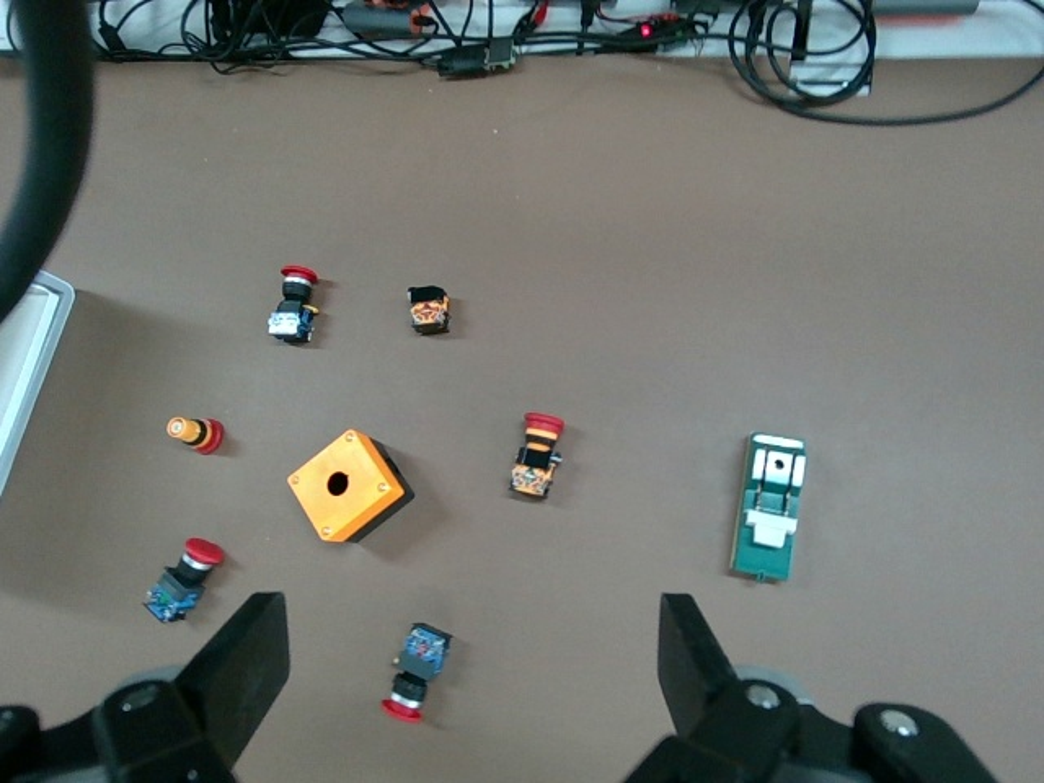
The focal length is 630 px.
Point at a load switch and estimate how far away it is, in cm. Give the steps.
Position in the image: (769, 504)
Edges: (759, 580), (780, 436)
Apparent size = sqrt((780 - 759)**2 + (580 - 436)**2) = 146 px
Physical size ~ 12.0 cm
Depth = focal length * physical size / apparent size = 630 * 12.0 / 146 = 51.8 cm
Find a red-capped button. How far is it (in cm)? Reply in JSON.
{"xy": [413, 669], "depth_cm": 55.2}
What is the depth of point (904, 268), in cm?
58.6
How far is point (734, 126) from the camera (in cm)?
65.6
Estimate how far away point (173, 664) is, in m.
0.63
